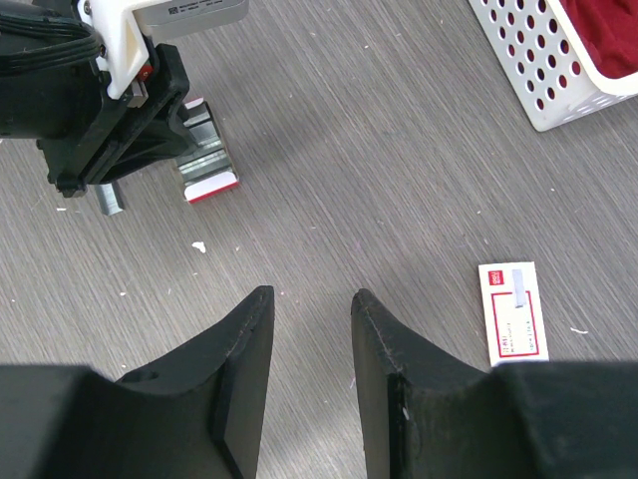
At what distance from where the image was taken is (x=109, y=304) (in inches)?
11.85

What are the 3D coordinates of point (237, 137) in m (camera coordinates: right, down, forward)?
(-0.060, -0.076, 0.321)

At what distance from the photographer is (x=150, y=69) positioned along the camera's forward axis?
0.600 ft

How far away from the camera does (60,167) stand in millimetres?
213

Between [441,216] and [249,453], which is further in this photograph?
[441,216]

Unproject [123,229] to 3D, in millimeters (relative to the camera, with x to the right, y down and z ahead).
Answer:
(-141, -7, 310)

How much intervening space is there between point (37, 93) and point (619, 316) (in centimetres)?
36.6

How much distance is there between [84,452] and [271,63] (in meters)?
0.332

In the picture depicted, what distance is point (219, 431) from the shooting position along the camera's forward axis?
67mm

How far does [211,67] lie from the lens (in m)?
0.330

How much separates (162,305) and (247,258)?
2.65 inches

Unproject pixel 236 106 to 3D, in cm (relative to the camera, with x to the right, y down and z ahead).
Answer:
(-6.2, -10.0, 32.5)

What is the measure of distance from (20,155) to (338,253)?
0.812ft

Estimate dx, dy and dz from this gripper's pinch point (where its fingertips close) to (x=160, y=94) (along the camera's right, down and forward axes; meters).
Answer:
(-0.068, -0.085, 0.043)

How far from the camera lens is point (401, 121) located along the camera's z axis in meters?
0.322

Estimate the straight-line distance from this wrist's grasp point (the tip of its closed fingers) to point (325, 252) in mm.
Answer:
158

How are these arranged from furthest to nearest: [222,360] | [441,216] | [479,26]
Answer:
[479,26], [441,216], [222,360]

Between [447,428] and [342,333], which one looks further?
[342,333]

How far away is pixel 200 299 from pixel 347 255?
0.352ft

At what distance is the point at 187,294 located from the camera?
0.991 feet

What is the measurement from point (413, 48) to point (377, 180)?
0.109m

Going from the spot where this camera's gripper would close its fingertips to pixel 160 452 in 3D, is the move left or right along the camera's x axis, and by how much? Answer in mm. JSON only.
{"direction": "left", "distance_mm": 16}

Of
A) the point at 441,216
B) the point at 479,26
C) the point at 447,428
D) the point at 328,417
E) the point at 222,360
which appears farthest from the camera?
the point at 479,26

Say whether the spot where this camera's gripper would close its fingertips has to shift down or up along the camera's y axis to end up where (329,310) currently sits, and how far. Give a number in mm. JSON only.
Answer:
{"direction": "down", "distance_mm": 30}

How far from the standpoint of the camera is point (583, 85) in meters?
0.252

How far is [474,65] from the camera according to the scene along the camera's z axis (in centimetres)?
32.9

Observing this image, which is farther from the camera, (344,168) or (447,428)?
(344,168)
